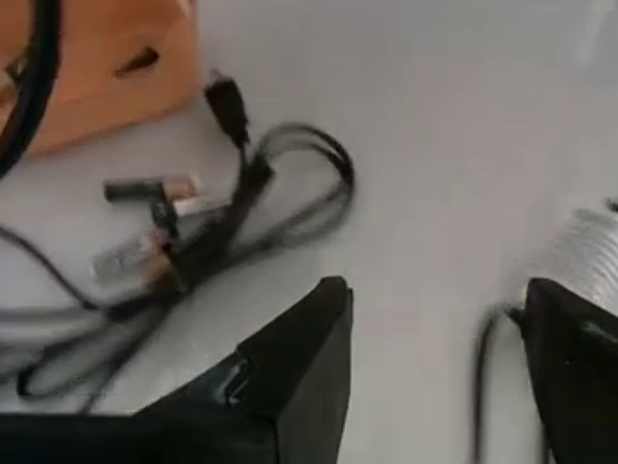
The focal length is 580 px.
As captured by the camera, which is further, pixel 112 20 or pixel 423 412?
pixel 112 20

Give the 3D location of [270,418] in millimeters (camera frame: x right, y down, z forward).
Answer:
(-4, 19, 60)

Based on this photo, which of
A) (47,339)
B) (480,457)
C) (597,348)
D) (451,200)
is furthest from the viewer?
(451,200)

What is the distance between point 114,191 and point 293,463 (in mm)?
262

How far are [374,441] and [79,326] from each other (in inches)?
5.51

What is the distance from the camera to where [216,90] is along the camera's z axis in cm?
32.5

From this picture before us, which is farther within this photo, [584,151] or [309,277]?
[584,151]

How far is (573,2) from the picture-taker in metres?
0.412

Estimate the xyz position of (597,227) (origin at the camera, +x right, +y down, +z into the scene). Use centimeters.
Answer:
(12.9, -0.2, 24.9)

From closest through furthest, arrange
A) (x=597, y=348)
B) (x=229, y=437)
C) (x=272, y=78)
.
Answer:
(x=229, y=437), (x=597, y=348), (x=272, y=78)

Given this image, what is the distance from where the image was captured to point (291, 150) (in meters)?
0.331

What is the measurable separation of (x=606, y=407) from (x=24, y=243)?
11.27 inches

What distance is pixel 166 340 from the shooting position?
26.7 cm

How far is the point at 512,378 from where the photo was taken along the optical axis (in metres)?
0.250

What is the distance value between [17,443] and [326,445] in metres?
0.052

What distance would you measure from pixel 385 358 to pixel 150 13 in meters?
0.267

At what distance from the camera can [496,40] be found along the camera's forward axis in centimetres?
38.7

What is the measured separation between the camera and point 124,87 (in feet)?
1.016

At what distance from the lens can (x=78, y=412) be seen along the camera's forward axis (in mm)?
248

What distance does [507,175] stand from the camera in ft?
1.039

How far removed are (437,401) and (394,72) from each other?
8.40 inches

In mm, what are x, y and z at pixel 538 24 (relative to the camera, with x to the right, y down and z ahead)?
(165, -149, 398)

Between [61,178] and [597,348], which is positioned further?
[61,178]
